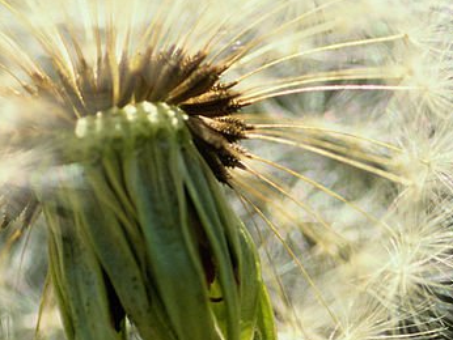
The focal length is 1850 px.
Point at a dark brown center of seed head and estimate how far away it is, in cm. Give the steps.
Pixel: (157, 86)
Opposite edges: (37, 72), (245, 123)
Span in pixels = sqrt((245 - 37)^2 + (123 - 72)^2) = 214 px
Physical span ≈ 1.2 cm
Depth = focal length * physical span / span in pixels = 1850 * 1.2 / 214 = 10.4 cm
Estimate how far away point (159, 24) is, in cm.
10.4
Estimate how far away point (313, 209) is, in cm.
11.2
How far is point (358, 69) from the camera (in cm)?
11.0
